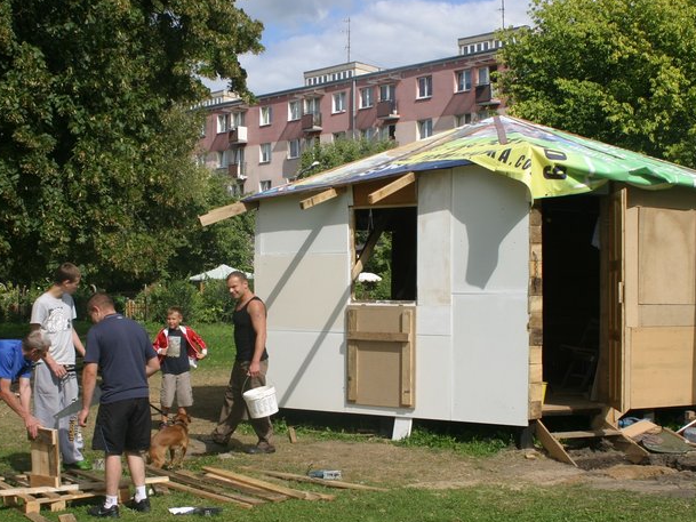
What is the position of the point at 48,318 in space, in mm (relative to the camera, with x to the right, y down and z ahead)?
(-2905, 554, 8759)

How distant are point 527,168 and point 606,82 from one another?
15320mm

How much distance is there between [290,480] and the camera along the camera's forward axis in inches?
336

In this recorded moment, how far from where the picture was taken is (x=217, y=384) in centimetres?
1730

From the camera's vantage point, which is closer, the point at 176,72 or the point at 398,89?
the point at 176,72

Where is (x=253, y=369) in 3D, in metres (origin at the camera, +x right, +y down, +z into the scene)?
(-1.03, 1.18, 9.85)

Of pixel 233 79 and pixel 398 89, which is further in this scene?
pixel 398 89

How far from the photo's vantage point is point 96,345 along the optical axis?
7.03 meters

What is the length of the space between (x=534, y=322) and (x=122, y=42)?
7.49 meters

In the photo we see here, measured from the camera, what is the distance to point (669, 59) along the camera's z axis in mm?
22459

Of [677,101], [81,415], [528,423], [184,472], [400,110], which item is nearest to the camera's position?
[81,415]

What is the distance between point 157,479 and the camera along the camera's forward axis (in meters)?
7.60

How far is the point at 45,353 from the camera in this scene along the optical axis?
7292 mm

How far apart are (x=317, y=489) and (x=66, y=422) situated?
2.63 metres

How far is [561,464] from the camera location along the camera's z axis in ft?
31.8

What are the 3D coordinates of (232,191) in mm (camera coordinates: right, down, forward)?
(-7541, -4551, 59480)

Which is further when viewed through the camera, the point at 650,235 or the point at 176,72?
the point at 176,72

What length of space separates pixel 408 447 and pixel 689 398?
368cm

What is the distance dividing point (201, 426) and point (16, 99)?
5102mm

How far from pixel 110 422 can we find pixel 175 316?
4.39m

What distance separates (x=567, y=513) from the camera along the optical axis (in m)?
7.13

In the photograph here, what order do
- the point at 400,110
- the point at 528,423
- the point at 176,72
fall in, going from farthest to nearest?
the point at 400,110, the point at 176,72, the point at 528,423

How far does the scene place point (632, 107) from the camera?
2287cm
